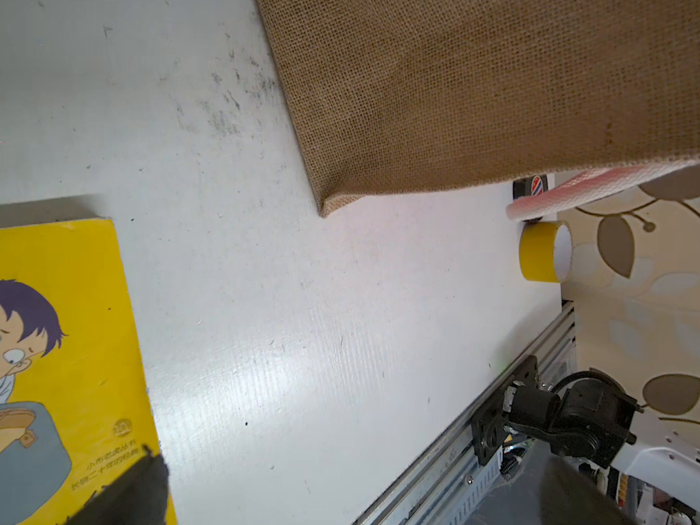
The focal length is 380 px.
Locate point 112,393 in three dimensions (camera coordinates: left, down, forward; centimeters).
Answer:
(12.3, 6.4, 19.5)

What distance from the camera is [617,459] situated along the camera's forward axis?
1.386ft

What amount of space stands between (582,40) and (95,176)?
258mm

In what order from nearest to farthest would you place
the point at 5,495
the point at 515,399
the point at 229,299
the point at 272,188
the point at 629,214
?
1. the point at 5,495
2. the point at 229,299
3. the point at 272,188
4. the point at 515,399
5. the point at 629,214

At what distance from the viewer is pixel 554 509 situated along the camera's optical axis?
8.6 centimetres

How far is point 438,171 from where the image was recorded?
233mm

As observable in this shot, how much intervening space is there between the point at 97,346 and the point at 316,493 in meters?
0.218

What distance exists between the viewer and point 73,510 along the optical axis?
0.607 feet

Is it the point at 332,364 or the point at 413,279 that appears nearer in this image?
the point at 332,364

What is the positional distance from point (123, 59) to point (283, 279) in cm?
16.3

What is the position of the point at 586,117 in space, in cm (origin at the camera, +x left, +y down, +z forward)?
(-11.3, -6.4, 17.8)

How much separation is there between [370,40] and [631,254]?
656 mm

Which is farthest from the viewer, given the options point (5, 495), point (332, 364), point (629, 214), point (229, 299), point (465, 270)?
point (629, 214)

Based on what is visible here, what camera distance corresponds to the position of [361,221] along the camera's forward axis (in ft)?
1.137

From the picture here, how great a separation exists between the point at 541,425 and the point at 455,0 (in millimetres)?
473

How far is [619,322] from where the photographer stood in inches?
27.68

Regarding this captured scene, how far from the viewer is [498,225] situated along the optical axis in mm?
526

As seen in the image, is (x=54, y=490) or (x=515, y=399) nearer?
(x=54, y=490)

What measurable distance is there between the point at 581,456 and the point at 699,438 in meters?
0.411

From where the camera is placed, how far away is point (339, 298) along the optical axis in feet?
1.085

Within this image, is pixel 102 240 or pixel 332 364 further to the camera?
pixel 332 364

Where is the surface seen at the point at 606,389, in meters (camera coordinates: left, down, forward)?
(-0.326, 0.152, 0.471)

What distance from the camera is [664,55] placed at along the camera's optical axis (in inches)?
6.16
